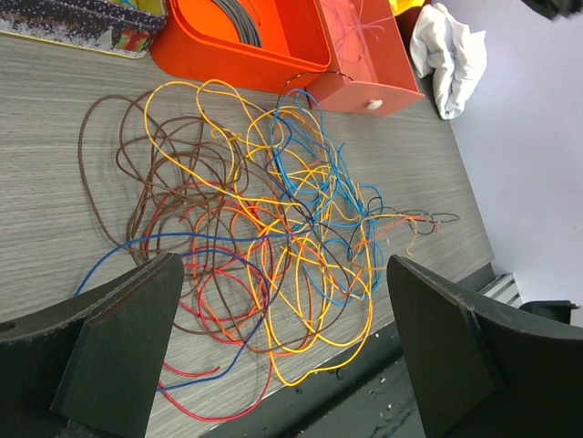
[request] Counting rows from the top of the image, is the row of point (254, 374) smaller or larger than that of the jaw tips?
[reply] larger
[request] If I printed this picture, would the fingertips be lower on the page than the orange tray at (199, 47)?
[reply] yep
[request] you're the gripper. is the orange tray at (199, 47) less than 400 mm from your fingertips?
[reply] yep
